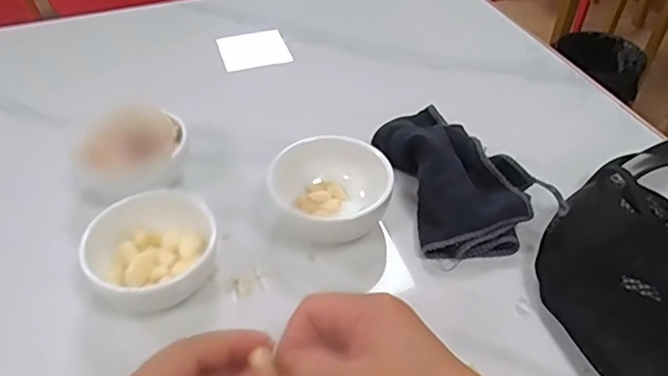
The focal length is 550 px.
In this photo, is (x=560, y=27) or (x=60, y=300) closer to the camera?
(x=60, y=300)

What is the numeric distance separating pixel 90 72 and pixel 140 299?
0.334 metres

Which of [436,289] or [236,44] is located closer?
[436,289]

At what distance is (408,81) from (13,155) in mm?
426

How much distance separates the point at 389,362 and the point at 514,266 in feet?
0.621

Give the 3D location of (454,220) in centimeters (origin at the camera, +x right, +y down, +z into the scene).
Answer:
(9.2, 2.5, 41.9)

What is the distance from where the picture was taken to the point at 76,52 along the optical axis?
620 millimetres

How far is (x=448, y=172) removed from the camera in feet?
1.425

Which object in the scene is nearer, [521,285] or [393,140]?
[521,285]

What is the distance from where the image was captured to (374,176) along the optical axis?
45.0 centimetres

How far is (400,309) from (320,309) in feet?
0.140

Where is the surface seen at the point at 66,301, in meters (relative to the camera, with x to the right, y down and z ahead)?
(-0.198, 0.083, 0.405)

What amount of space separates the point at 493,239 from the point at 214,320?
0.698ft

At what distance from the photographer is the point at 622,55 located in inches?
61.69

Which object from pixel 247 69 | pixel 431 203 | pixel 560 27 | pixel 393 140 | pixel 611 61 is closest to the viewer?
pixel 431 203

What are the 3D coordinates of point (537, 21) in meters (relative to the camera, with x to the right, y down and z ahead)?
(0.890, -0.727, 2.402)

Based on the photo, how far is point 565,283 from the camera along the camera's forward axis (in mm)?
375

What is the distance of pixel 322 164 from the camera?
0.456 m

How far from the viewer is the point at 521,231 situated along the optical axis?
0.447m

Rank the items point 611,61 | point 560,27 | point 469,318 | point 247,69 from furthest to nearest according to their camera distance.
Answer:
point 560,27 → point 611,61 → point 247,69 → point 469,318

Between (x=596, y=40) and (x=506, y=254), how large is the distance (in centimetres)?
145.5

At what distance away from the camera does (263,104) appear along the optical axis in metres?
0.657

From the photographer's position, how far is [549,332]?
0.375 m
